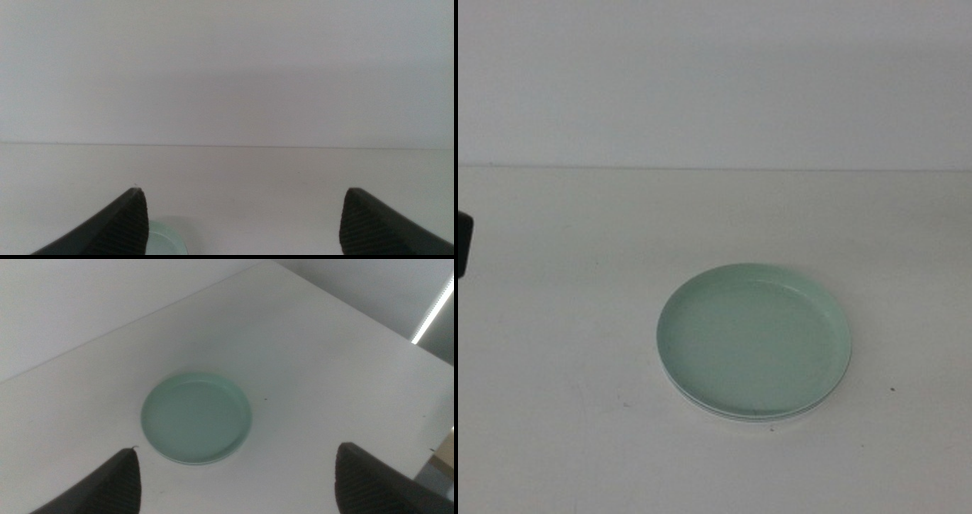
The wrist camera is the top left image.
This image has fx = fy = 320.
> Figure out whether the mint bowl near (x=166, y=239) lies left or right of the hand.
left
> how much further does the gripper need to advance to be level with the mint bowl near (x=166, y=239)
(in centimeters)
30.8
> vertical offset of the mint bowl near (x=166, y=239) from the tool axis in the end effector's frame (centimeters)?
down 26.2
